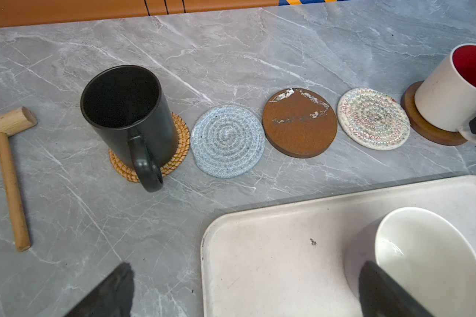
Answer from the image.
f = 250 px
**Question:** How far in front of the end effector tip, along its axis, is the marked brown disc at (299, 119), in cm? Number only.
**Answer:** 27.1

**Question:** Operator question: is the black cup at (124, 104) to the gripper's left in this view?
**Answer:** yes

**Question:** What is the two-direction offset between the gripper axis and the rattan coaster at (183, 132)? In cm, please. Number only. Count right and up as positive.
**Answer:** -8.7, -6.8

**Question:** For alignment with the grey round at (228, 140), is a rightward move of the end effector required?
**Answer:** no

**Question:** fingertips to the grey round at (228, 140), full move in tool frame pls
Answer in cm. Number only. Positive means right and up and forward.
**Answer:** -2.4, -7.4, +24.7

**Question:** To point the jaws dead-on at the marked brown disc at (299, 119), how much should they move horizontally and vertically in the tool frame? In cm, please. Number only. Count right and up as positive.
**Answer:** +7.9, -5.7

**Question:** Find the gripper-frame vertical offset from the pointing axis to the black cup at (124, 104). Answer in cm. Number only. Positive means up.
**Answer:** -2.2

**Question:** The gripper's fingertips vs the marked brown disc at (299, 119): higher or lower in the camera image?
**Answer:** lower

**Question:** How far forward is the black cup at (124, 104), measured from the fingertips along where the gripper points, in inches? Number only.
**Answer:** 9.3

